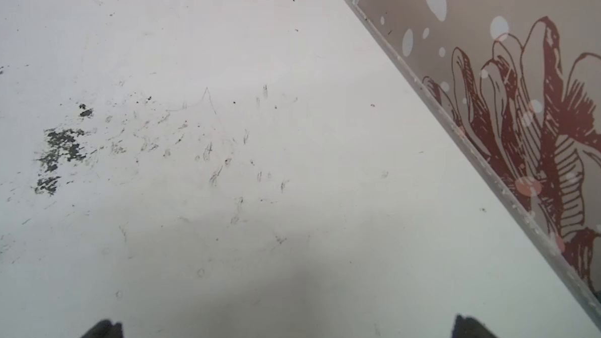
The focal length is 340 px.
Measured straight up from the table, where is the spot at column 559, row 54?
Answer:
~2.7 inches
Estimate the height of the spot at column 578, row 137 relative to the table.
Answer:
~1.4 inches
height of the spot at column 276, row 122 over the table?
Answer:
~0.0 inches
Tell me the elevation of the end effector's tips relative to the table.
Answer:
~3.3 inches
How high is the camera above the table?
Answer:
~7.4 inches
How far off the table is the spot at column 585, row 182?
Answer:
~0.6 inches
